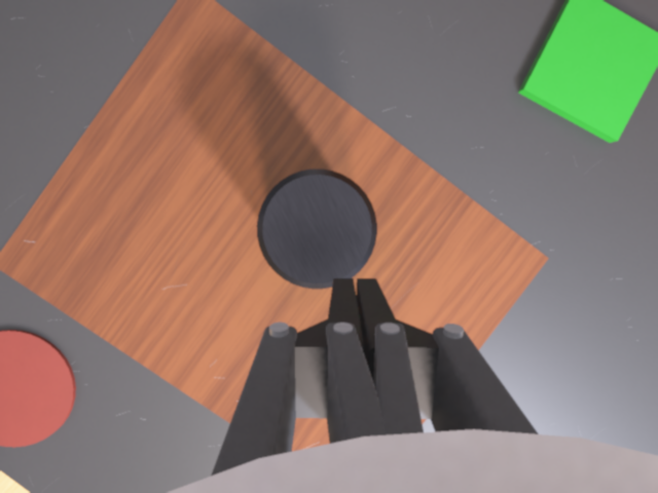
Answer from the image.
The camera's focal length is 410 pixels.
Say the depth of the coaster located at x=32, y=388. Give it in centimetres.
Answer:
35.2 centimetres.
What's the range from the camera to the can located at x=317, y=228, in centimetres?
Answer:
I'd say 24.7 centimetres.
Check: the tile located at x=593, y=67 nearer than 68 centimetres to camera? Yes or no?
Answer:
yes
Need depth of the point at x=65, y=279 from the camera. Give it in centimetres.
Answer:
Roughly 35.0 centimetres.
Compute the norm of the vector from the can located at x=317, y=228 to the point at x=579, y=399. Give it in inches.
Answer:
Somewhere around 12.4 inches.
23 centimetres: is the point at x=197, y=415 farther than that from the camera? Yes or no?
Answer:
yes
